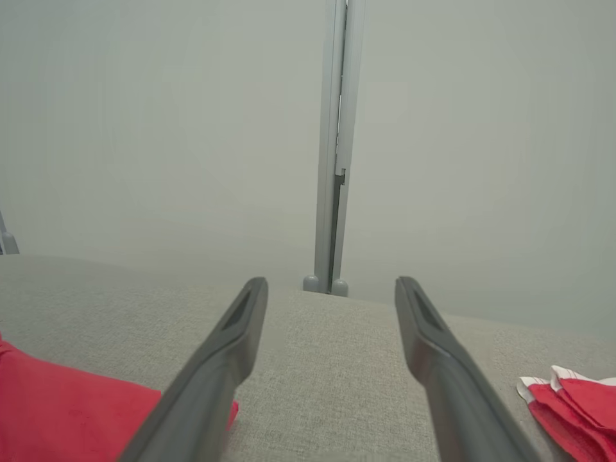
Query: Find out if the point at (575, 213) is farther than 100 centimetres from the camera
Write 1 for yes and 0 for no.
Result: 0
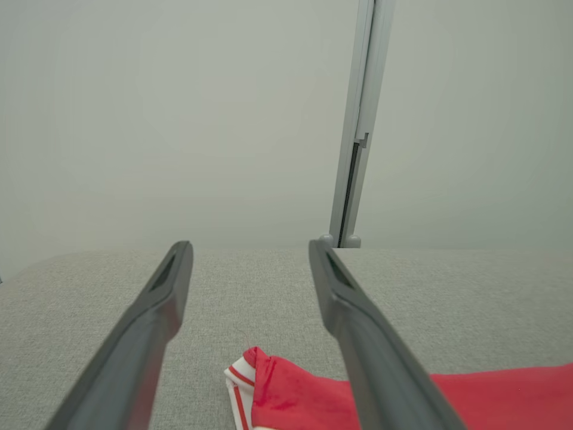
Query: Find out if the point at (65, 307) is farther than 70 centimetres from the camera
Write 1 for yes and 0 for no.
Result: 0
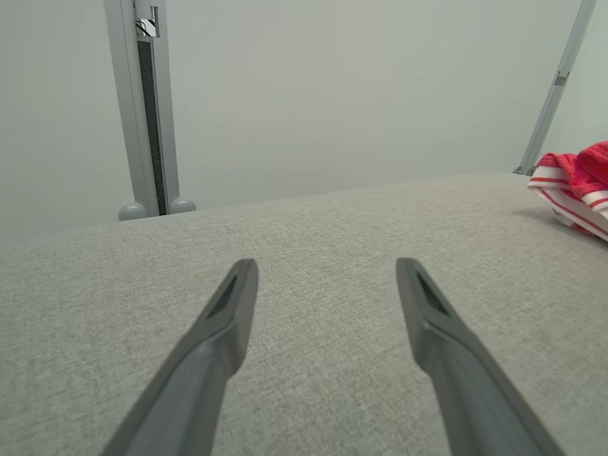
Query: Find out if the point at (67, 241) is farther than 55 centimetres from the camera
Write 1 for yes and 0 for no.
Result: 0
